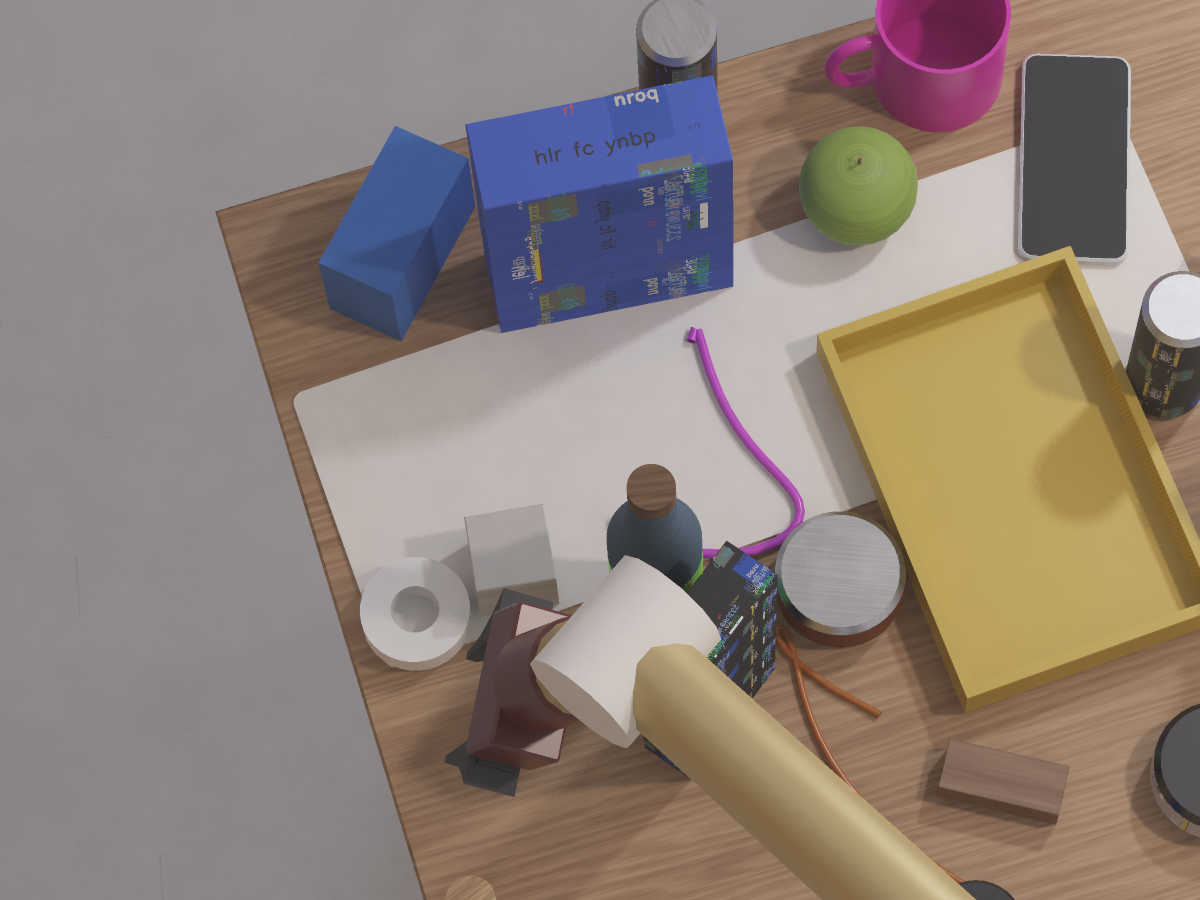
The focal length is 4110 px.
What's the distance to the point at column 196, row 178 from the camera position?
3.76 m
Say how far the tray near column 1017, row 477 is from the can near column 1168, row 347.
0.16 m
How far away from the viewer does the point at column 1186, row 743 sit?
2.62 m
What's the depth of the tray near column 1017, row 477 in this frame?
2.71 m
